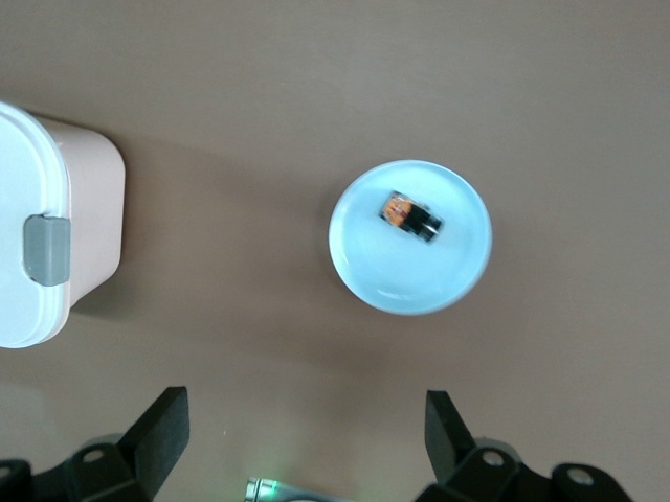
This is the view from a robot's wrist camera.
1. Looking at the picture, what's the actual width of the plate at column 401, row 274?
About 189mm.
